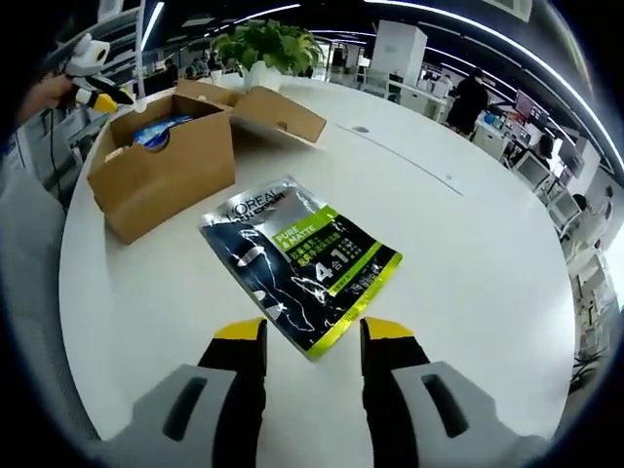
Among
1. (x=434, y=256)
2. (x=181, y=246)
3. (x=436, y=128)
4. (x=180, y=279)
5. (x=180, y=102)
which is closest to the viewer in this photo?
(x=180, y=279)

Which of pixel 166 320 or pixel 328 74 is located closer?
pixel 166 320

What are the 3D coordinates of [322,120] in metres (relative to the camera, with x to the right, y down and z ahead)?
(0.014, -0.160, 0.267)

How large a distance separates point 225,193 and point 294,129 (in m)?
0.120

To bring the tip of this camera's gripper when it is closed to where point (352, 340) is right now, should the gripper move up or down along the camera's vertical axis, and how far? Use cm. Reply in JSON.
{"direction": "down", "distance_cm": 2.2}

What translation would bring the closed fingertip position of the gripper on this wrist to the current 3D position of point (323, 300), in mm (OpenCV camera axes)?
(-4, -3, 19)

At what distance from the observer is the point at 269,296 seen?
0.470 ft

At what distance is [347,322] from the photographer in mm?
137

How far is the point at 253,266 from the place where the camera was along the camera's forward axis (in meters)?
0.157

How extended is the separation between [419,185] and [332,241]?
0.187 m

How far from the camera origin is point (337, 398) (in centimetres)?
9.9

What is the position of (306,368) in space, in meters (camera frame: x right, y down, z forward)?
(-0.004, 0.090, 0.113)

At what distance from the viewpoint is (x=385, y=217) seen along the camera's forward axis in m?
0.217

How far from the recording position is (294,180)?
0.239 meters

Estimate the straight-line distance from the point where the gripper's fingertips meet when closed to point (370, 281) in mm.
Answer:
51

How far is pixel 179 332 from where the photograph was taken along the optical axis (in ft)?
0.371

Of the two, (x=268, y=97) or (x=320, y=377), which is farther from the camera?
(x=268, y=97)

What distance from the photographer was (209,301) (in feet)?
0.441

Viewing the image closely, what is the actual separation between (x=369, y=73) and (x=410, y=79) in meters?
2.473

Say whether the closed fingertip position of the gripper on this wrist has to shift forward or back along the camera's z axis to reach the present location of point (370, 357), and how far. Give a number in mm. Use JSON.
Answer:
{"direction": "back", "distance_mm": 57}

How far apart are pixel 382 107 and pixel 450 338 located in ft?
2.490

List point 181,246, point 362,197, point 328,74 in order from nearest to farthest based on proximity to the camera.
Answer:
point 181,246 → point 362,197 → point 328,74

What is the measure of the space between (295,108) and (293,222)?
0.142 m

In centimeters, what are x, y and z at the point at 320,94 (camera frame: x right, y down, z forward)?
(2.9, -51.5, 65.2)

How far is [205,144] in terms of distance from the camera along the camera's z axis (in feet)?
0.553

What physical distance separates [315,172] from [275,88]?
58.5cm

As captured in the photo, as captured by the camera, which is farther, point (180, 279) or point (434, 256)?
point (434, 256)
